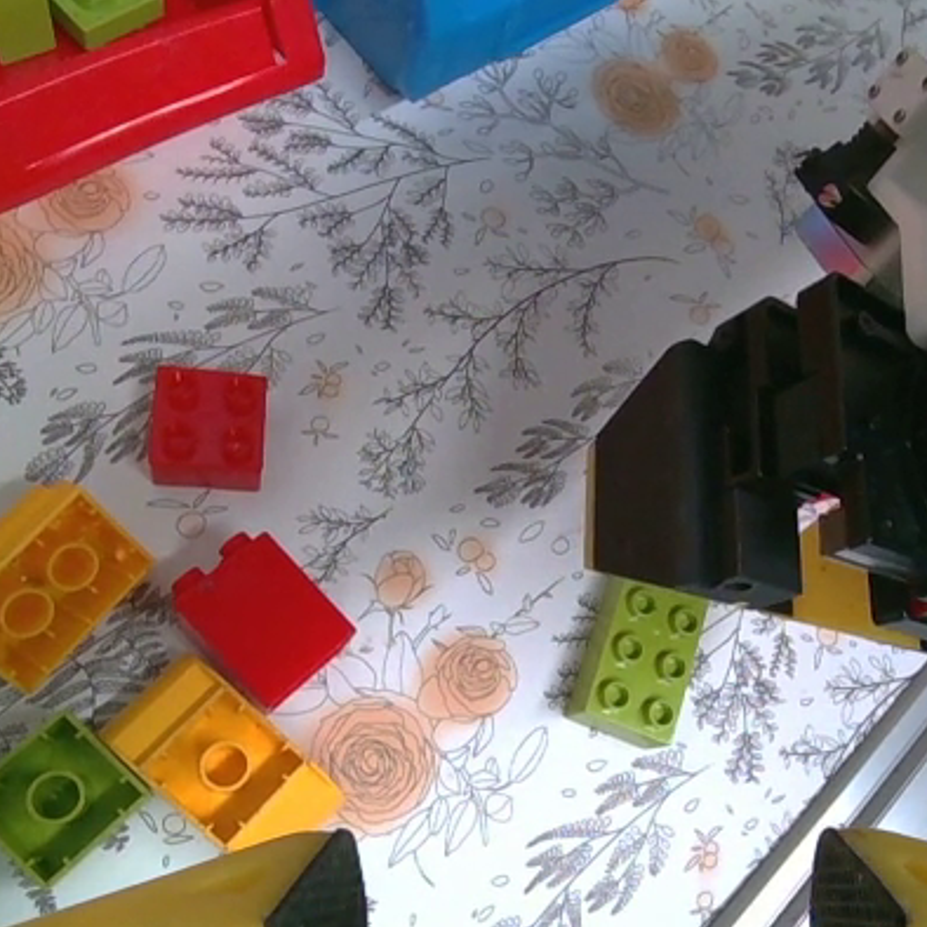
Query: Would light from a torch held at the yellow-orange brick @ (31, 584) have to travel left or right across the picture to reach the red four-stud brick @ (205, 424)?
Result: right
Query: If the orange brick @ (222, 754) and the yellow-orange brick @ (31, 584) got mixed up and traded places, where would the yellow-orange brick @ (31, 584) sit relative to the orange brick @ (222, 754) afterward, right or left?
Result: right
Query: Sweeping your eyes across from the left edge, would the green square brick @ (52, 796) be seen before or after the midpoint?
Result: before
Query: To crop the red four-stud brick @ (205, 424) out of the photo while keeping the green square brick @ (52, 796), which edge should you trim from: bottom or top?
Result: top
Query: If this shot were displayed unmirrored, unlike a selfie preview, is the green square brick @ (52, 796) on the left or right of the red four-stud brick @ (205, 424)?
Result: left
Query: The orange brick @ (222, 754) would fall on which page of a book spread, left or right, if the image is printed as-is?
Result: left
